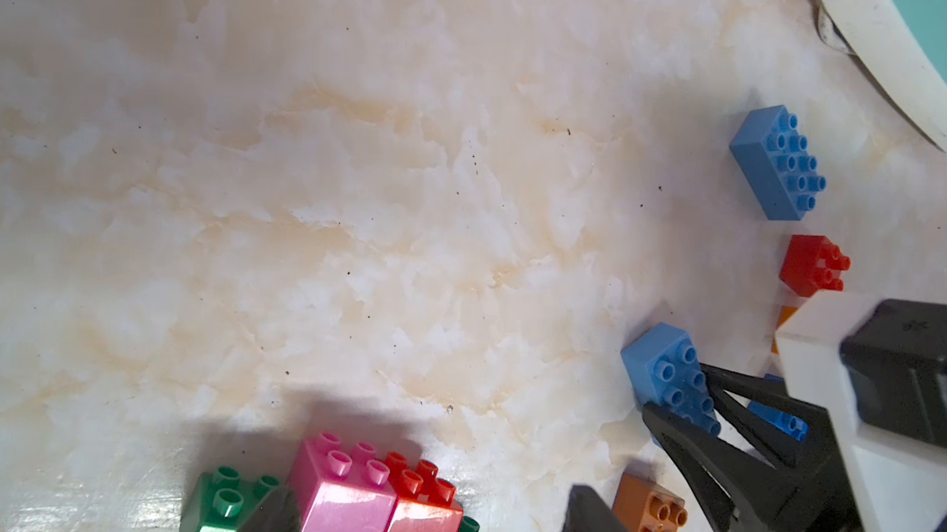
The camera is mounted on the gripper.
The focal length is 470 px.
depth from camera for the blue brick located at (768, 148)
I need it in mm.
278 mm.
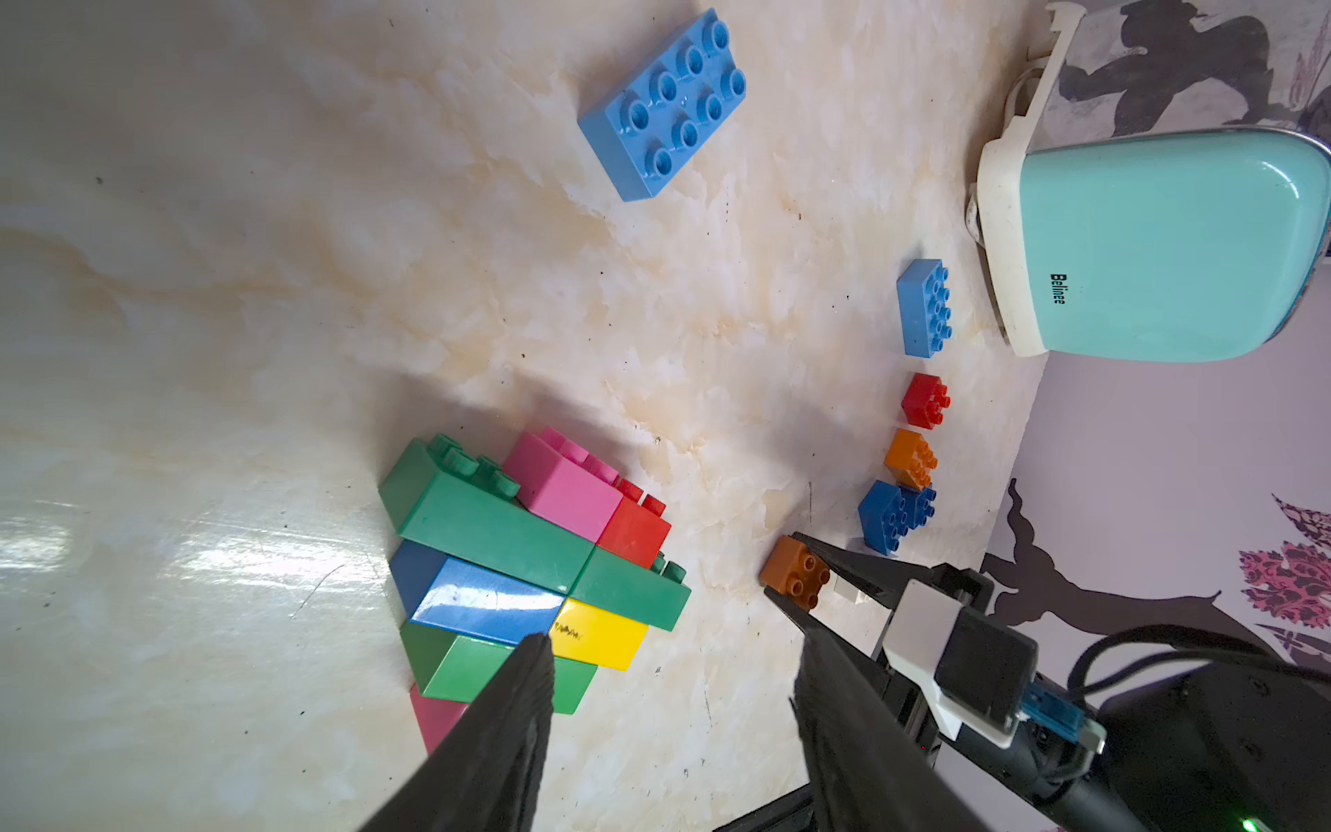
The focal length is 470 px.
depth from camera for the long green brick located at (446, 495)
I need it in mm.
130 mm.
